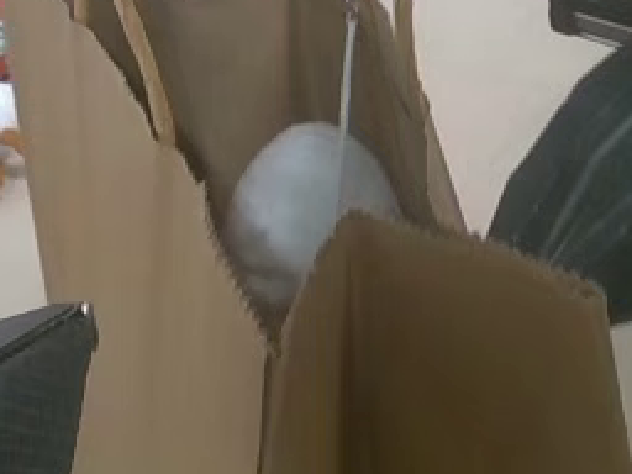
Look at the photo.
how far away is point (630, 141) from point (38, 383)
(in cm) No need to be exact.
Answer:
8 centimeters.
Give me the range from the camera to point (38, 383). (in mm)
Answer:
87 millimeters.
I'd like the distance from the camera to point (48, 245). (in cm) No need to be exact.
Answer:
26 centimeters.
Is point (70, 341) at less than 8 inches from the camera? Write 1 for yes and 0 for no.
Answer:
1
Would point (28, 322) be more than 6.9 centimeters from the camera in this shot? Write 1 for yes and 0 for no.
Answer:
1
